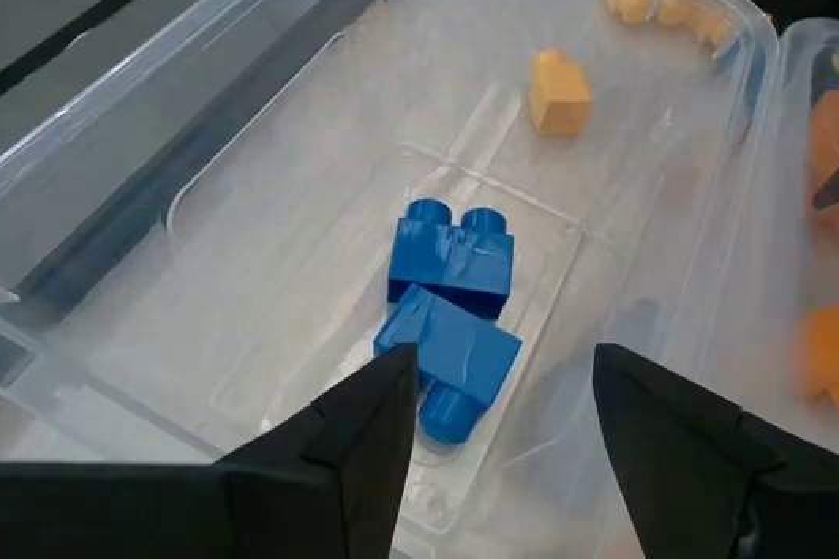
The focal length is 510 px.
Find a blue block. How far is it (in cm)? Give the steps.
Position in the image: (455, 259)
Opposite edges: (394, 248), (511, 267)
Apparent size = √((511 − 394)² + (267 − 248)²) = 119 px
Actual size ≈ 6.3 cm
Distance = focal length × actual size / apparent size = 510 × 6.3 / 119 = 27.0 cm
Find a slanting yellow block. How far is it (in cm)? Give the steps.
Position in the image: (560, 92)
Opposite edges: (560, 52), (560, 135)
Apparent size = 135 − 52 = 83 px
Actual size ≈ 5.9 cm
Distance = focal length × actual size / apparent size = 510 × 5.9 / 83 = 36.3 cm
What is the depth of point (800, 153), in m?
0.389
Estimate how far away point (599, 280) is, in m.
0.319
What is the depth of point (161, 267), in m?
0.290
